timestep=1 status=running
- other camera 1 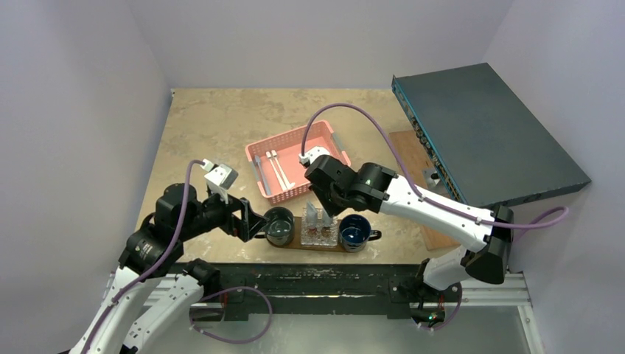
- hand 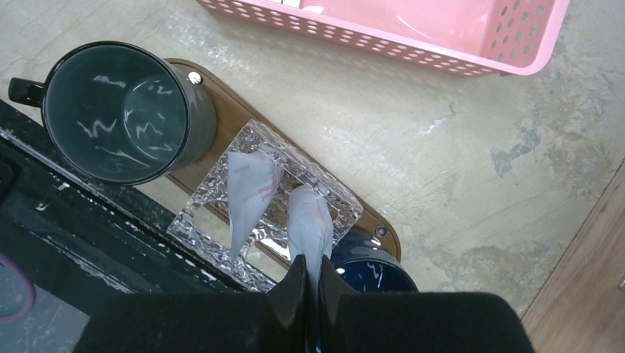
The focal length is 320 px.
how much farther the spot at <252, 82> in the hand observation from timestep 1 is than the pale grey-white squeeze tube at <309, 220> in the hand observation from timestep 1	160 millimeters.
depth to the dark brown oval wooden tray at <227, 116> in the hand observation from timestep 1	287 millimeters.
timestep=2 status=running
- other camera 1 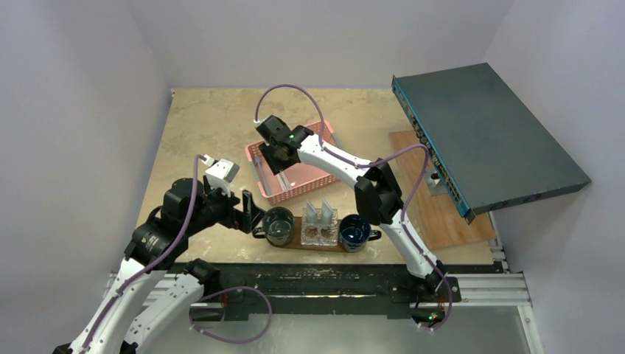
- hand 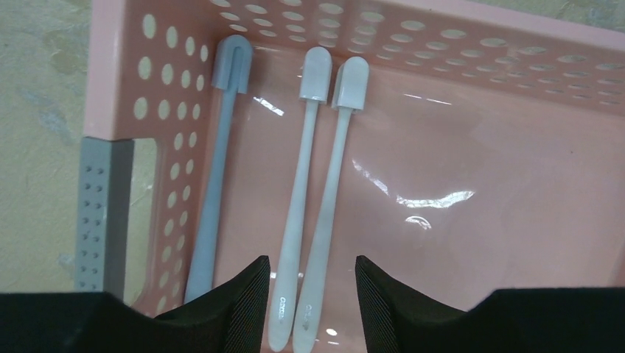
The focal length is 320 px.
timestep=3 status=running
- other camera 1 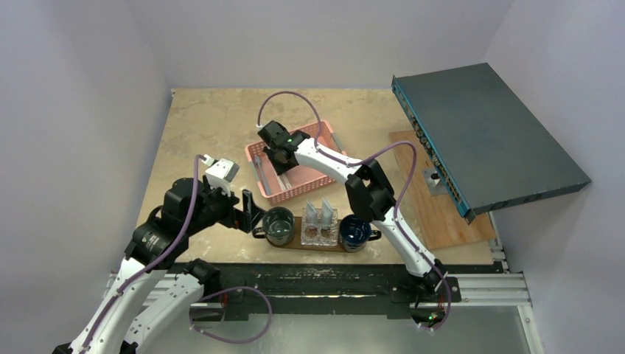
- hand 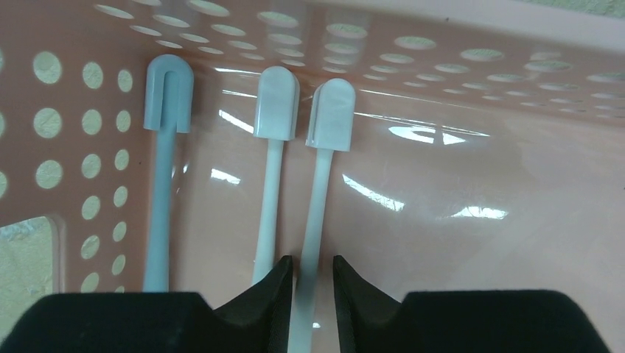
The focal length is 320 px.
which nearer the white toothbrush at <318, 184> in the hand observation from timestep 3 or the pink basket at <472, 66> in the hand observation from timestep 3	The pink basket.
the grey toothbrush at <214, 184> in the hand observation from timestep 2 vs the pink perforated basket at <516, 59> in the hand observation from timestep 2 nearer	The pink perforated basket.
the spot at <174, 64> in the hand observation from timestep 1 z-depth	281 millimeters.
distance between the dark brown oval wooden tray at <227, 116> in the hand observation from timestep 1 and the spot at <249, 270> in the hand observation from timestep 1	138 millimeters.
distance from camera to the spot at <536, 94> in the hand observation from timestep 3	101 millimeters.
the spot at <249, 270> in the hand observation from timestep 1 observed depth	233 millimeters.
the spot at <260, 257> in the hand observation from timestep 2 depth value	134 millimeters.
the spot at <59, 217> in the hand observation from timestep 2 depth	200 millimeters.
